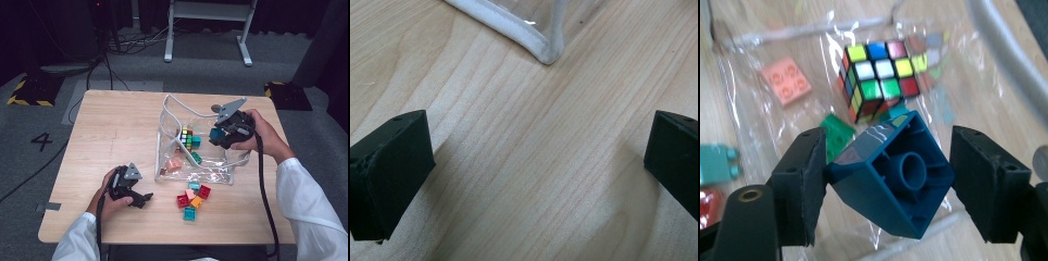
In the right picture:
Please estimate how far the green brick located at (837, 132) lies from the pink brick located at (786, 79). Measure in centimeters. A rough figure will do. Around 7 centimeters
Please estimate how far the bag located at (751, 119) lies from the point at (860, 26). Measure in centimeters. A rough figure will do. Around 16 centimeters
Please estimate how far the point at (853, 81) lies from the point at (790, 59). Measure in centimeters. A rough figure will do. Around 7 centimeters
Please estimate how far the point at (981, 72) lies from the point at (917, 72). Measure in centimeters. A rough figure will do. Around 14 centimeters
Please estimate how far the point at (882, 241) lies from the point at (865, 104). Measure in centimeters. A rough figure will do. Around 13 centimeters
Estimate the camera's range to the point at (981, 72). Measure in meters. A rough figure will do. Around 0.33 meters
